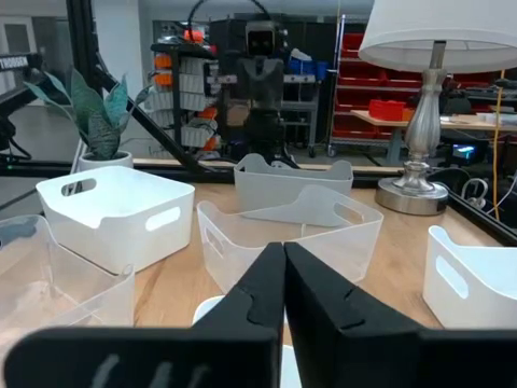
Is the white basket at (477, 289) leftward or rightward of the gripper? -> right
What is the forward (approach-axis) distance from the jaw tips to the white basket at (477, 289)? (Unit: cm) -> around 14.2 centimeters
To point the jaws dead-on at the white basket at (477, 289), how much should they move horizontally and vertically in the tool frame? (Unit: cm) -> 17.7 centimeters right, then 11.5 centimeters down
